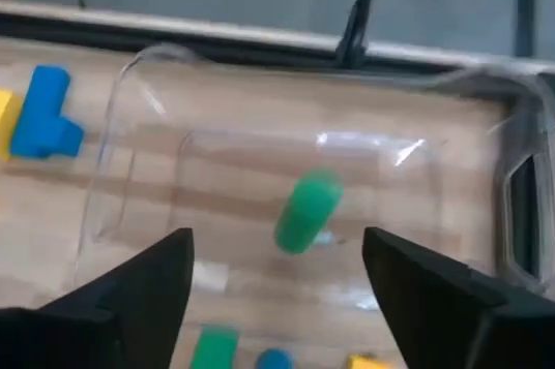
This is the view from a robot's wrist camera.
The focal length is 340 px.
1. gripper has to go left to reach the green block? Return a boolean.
False
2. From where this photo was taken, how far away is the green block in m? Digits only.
0.268
